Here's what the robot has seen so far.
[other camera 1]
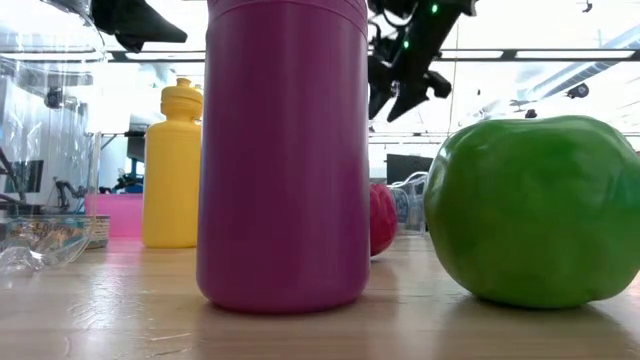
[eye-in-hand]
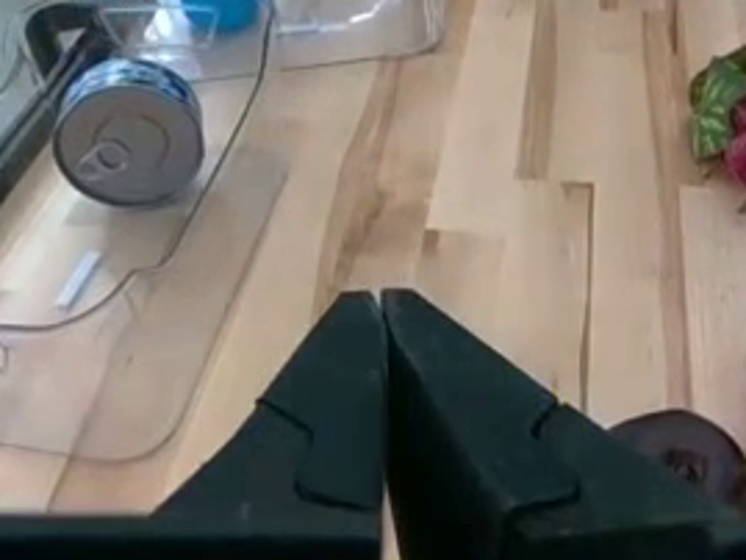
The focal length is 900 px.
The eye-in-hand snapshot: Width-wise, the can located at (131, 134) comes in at 8.3 cm.
